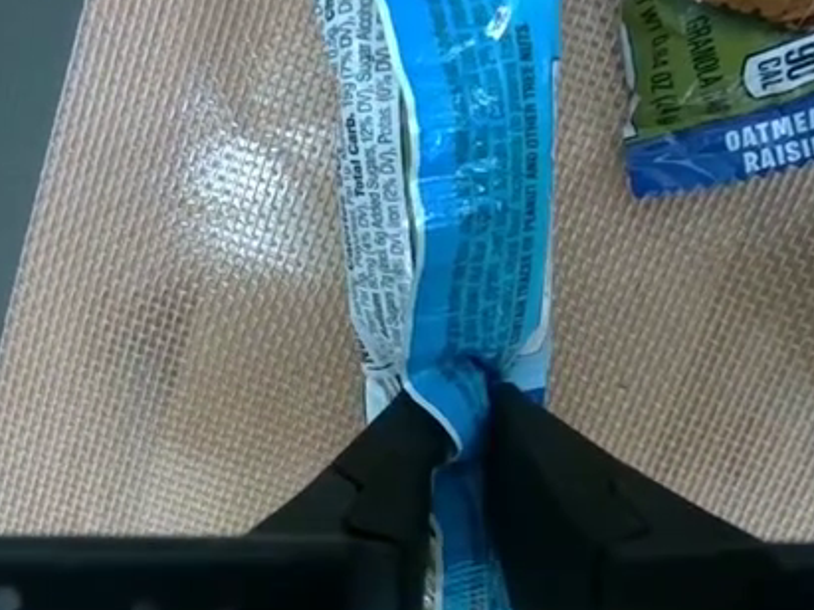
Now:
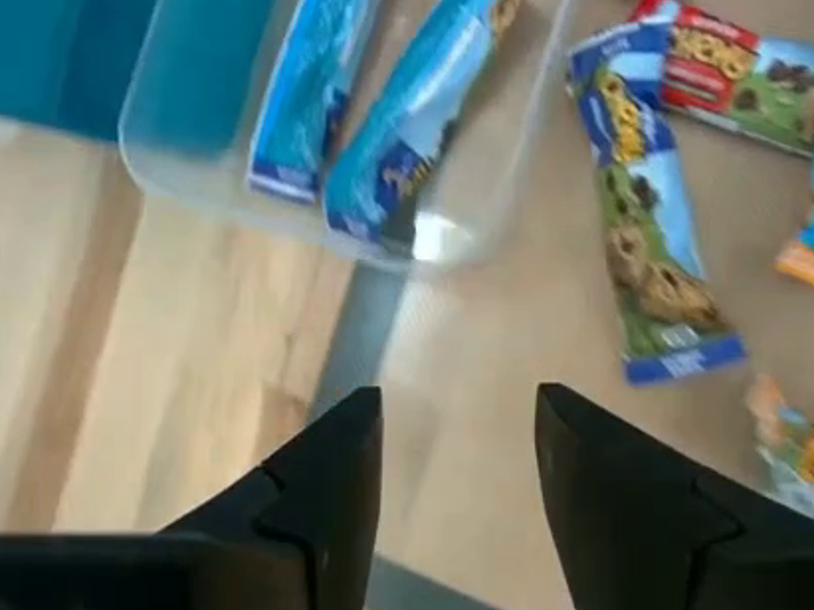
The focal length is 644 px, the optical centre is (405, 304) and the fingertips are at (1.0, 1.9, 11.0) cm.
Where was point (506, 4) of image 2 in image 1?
out of view
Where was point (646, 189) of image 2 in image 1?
out of view
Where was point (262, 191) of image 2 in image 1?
out of view
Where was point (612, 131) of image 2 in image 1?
out of view
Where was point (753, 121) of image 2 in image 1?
out of view
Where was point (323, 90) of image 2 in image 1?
out of view
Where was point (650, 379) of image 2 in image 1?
[681, 184]
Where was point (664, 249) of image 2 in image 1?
out of view
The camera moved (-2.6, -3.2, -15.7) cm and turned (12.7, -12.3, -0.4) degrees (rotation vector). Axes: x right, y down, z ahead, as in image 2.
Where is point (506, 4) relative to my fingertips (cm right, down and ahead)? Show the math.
In image 1: out of view, so can't triangulate
Estimated depth ≈ 25.2 cm
Right of the camera = (x - centre x) * depth / focal length = (506 - 405) * 25.2 / 644 = 4.0 cm
Down from the camera = (y - centre y) * depth / focal length = (4 - 304) * 25.2 / 644 = -11.7 cm
Offset = (right, down, depth) - fingertips = (4.0, -11.7, 25.2) - (1.0, 1.9, 11.0) = (3.0, -13.6, 14.2) cm
Between the fingers? no
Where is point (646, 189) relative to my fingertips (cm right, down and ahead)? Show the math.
In image 1: out of view, so can't triangulate
Estimated depth ≈ 24.0 cm
Right of the camera = (x - centre x) * depth / focal length = (646 - 405) * 24.0 / 644 = 9.0 cm
Down from the camera = (y - centre y) * depth / focal length = (189 - 304) * 24.0 / 644 = -4.3 cm
Offset = (right, down, depth) - fingertips = (9.0, -4.3, 24.0) - (1.0, 1.9, 11.0) = (8.0, -6.2, 13.0) cm
Between the fingers? no
